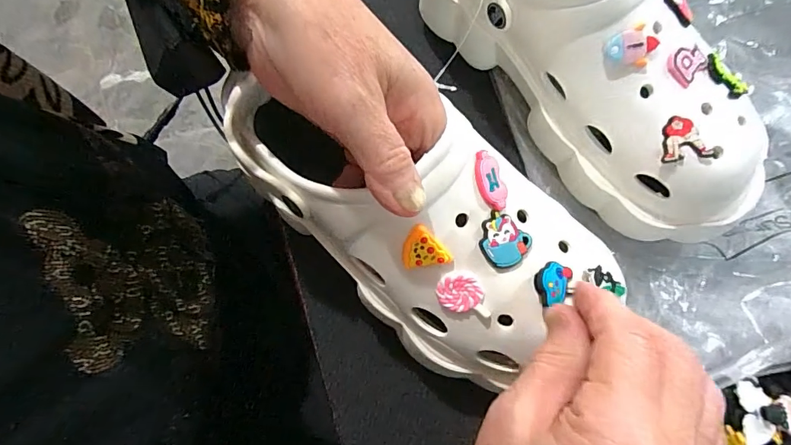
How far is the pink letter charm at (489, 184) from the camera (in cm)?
21.3
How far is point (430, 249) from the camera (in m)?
0.21
